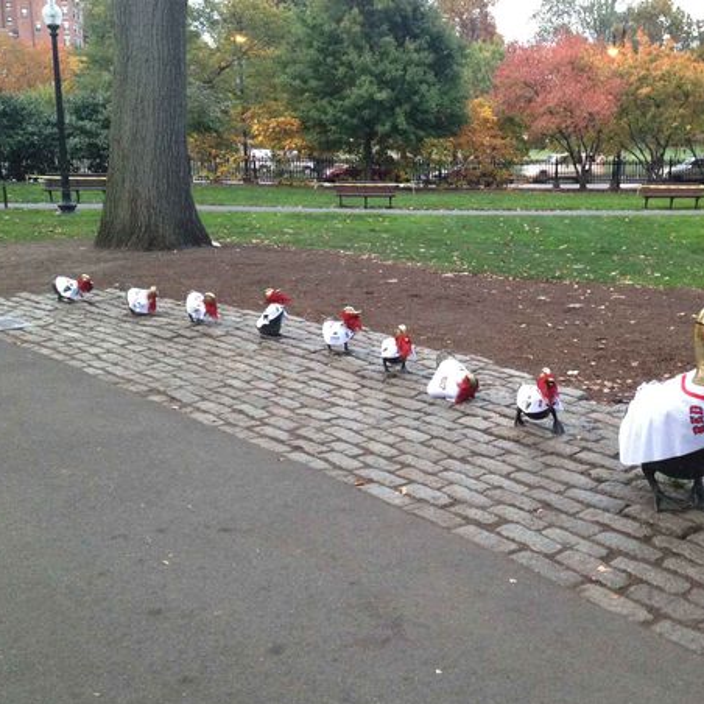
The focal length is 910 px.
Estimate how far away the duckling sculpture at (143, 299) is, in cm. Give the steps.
Edge pixels: (125, 300), (157, 300)
Actual size ~ 33.8 cm
Size in the image = 157 - 125 = 32 px
Distance from the camera = focal length * actual size / size in the image = 910 * 33.8 / 32 = 961.2 cm
